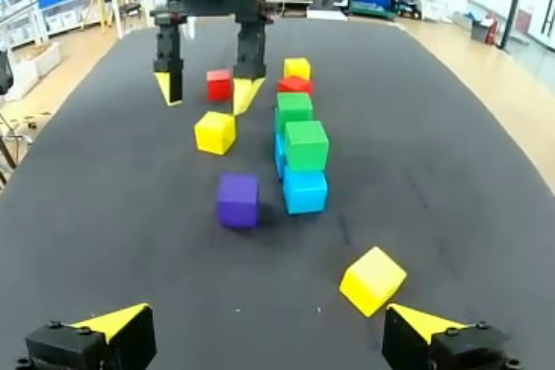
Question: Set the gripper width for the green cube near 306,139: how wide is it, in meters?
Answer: roughly 0.033 meters

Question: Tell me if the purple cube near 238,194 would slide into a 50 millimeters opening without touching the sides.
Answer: yes

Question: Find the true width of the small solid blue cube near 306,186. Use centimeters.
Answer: roughly 3.5 centimeters

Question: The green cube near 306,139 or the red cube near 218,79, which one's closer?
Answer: the green cube

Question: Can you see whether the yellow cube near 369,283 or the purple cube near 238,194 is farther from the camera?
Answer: the purple cube

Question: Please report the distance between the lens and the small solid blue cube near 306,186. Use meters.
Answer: roughly 0.250 meters

